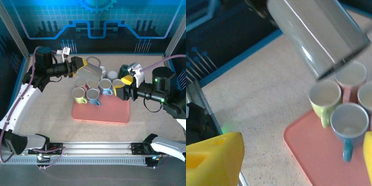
**Question:** In the gripper frame, how far must I translate up or down so I'm aligned with the mug at (317,31) (cm)?
**Answer:** Up by 1.8 centimeters.

**Question:** Work out how far left or right the mug at (317,31) is from the claw. (Unit: cm)
**Answer:** Right by 1.6 centimeters.

**Question:** Along the direction of approach, how far does the mug at (317,31) lie ahead of the tips (cm)?
**Answer:** 13.4 centimeters.

